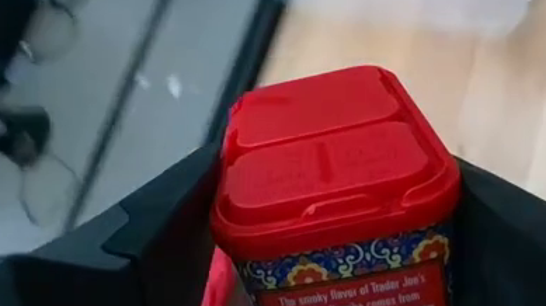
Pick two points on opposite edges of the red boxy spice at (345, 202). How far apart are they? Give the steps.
Real size ≈ 4.3 cm
Edges: (214, 202), (456, 202)
Size in pixels = 456 - 214 = 242 px
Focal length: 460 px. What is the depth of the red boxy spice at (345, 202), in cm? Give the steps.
Depth = focal length · real size / size in pixels = 460 · 4.3 / 242 = 8.2 cm
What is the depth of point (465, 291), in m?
0.084
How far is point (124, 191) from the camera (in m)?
1.527
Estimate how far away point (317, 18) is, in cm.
36.9
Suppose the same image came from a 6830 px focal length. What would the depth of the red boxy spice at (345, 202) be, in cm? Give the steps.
Depth = focal length · real size / size in pixels = 6830 · 4.3 / 242 = 121.4 cm
